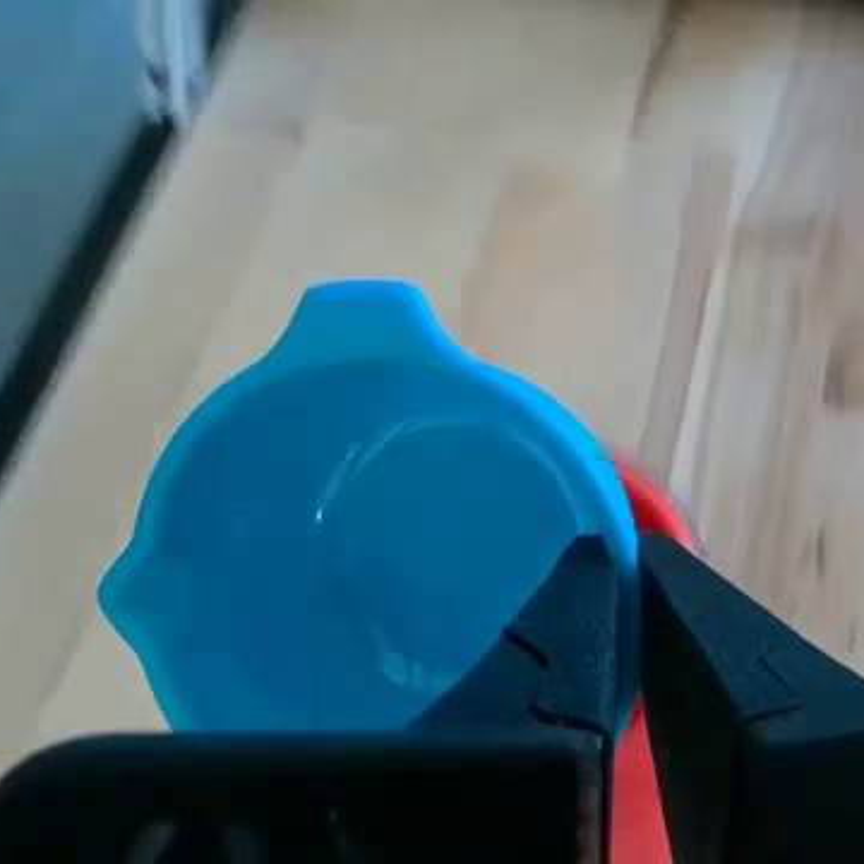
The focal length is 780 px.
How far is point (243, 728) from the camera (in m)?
0.112
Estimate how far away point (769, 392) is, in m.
0.266
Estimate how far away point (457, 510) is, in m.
0.125
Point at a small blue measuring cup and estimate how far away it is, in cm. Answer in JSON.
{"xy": [380, 483], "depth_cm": 12.6}
